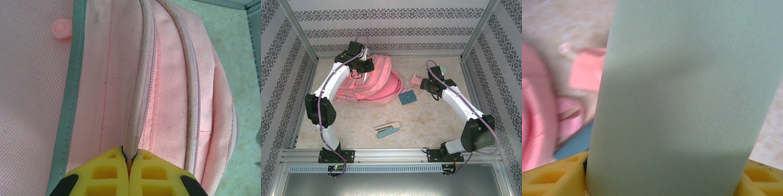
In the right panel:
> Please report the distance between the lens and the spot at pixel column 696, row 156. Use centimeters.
6.0 cm from the camera.
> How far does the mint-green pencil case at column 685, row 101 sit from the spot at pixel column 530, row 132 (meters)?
They're about 0.230 m apart.
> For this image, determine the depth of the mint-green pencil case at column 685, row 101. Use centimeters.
Maybe 5.8 cm.
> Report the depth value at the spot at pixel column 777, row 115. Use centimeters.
Roughly 21.7 cm from the viewpoint.
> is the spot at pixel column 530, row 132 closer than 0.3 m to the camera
Yes.
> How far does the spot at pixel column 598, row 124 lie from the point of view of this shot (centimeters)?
Looks like 6.5 cm.
